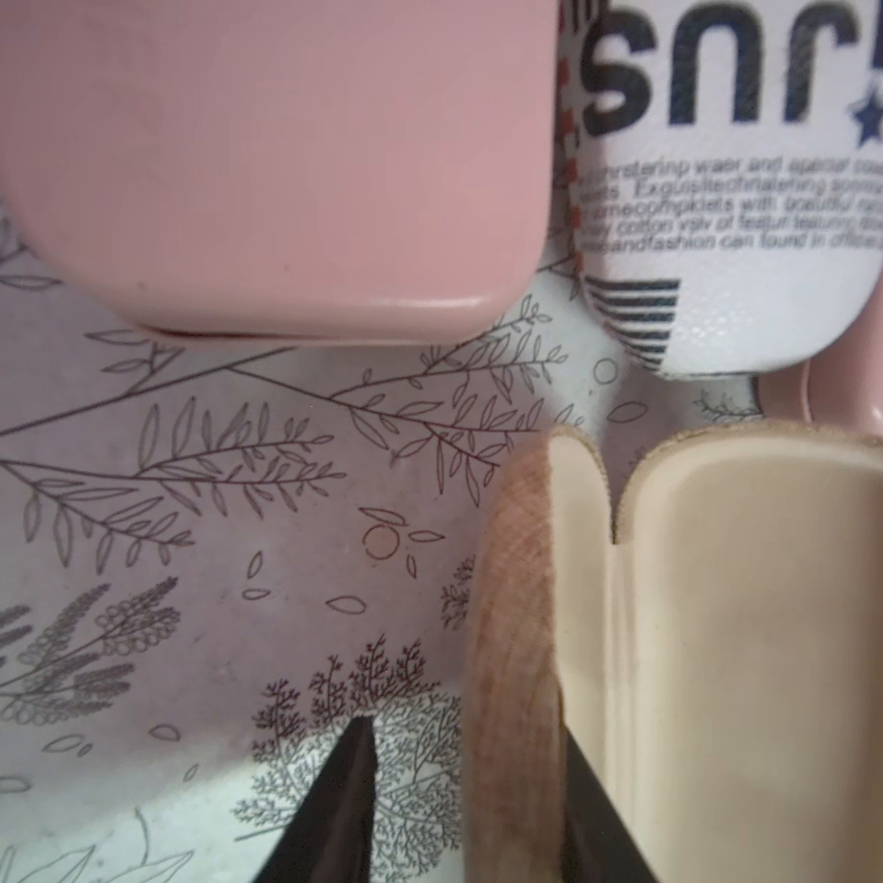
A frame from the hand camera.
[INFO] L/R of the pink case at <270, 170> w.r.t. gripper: left
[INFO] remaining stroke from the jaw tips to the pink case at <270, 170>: 5 mm
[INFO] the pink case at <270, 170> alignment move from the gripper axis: left by 24 mm and up by 90 mm
